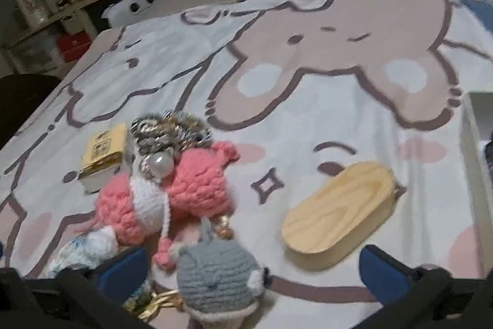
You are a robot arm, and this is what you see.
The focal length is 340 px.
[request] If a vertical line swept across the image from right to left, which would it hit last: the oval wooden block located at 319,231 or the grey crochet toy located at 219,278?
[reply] the grey crochet toy
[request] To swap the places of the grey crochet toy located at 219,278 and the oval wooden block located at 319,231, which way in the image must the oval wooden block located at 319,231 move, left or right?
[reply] left
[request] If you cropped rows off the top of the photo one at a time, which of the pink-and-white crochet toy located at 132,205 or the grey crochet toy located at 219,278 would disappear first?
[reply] the pink-and-white crochet toy
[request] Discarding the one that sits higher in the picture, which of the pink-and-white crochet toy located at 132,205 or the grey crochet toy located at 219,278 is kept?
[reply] the grey crochet toy
